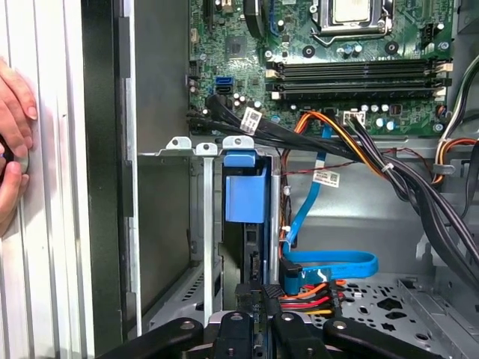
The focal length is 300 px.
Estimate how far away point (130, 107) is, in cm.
16.2
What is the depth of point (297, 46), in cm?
28.8
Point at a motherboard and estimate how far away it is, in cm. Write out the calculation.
Location: (370, 60)
Opposite edges: (190, 68), (451, 68)
Span in pixels = 451 − 190 = 261 px
Real span ≈ 23.8 cm
Depth = focal length × real span ÷ span in pixels = 300 × 23.8 ÷ 261 = 27.4 cm
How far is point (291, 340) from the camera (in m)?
0.092
